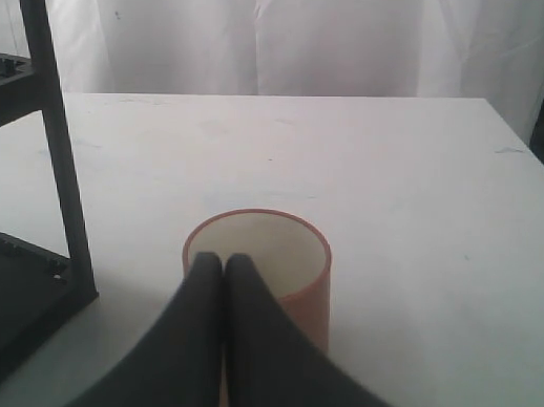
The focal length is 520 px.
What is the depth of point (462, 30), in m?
0.74
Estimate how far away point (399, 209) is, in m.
0.51
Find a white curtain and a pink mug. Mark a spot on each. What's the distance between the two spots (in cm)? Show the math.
White curtain: pixel (283, 11), depth: about 76.7 cm
Pink mug: pixel (288, 261), depth: about 32.6 cm
Offset in the image plane: about 28.7 cm
Depth offset = 76.7 - 32.6 = 44.1 cm
Total distance = sqrt(offset in the image plane^2 + depth offset^2) = sqrt(28.7^2 + 44.1^2) = 52.6 cm
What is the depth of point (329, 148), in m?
0.63
